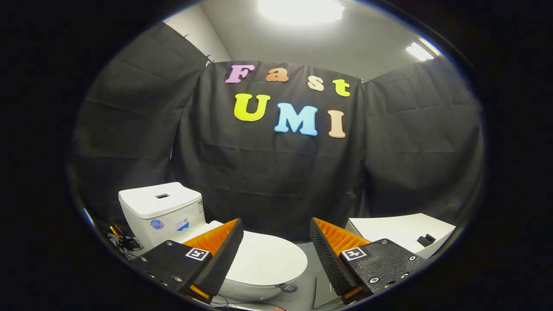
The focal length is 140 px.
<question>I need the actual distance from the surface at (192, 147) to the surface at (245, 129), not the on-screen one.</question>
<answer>approx. 0.501m</answer>
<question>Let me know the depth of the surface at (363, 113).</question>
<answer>approx. 1.160m</answer>
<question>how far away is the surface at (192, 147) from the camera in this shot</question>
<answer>approx. 1.043m</answer>
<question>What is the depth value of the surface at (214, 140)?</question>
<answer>approx. 1.072m</answer>
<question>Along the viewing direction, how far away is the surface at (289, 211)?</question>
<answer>approx. 1.123m</answer>
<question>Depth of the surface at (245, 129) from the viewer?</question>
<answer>approx. 1.122m</answer>
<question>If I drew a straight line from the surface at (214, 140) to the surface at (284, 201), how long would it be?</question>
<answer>approx. 0.815m</answer>
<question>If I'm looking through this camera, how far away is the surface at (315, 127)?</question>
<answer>approx. 1.168m</answer>
